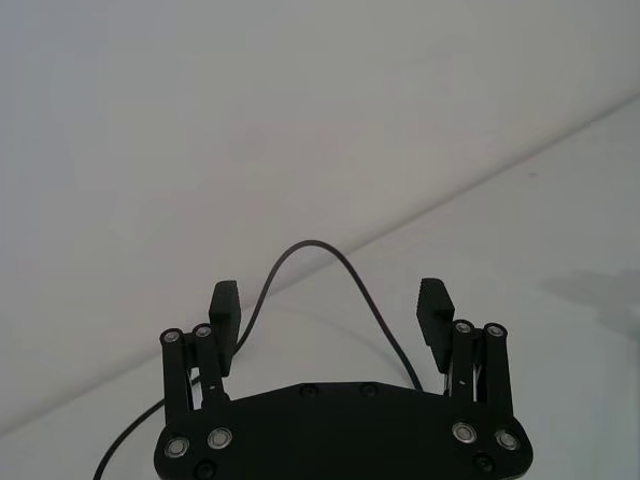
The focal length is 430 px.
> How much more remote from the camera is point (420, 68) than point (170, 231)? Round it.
9 cm
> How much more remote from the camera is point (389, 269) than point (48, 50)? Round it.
15 cm
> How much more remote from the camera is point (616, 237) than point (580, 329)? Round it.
8 cm
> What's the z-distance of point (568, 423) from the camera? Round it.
25 cm
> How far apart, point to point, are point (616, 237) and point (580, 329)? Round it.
14 cm
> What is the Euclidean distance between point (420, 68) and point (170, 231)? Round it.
30 cm
